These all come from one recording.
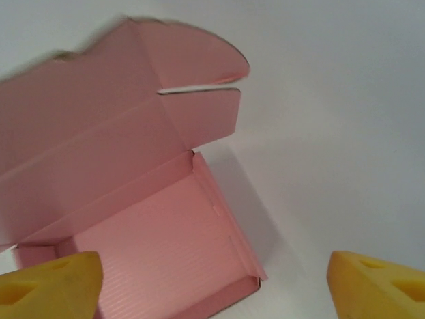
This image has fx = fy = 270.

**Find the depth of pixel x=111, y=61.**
8.8 cm

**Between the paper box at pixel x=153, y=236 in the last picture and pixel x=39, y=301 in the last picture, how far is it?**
16.9 cm

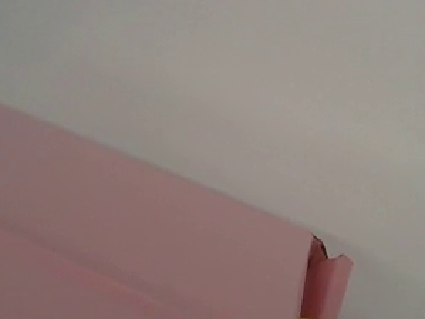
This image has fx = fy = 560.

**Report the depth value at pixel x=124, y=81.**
23.0 cm

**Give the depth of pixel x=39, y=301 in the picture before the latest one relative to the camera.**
6.2 cm

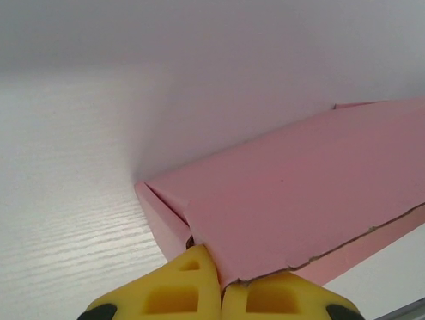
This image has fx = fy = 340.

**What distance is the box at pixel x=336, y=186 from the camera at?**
10.2 cm

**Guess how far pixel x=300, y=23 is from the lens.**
21.8 cm

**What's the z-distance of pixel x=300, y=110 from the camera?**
23.4 cm

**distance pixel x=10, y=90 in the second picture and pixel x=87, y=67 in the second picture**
3.1 cm

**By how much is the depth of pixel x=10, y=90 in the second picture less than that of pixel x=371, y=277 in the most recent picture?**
8.2 cm

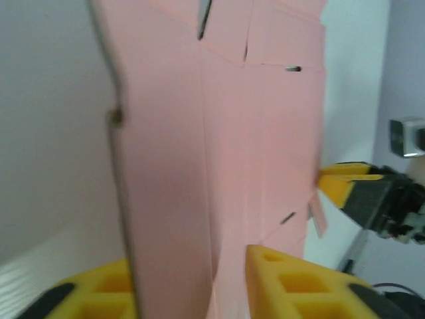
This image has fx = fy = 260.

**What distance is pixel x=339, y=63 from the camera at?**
38.3 cm

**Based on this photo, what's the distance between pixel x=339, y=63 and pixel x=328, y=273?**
39.2 cm

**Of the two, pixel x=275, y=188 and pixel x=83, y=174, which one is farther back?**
pixel x=275, y=188

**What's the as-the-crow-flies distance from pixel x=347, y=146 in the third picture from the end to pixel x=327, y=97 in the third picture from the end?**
2.7 cm

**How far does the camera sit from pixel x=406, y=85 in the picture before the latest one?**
26.6 cm

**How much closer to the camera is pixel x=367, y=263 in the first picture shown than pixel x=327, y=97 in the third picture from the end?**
15.5 cm

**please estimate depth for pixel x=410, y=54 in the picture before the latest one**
26.0 cm

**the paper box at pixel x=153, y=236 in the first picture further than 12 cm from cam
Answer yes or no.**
yes

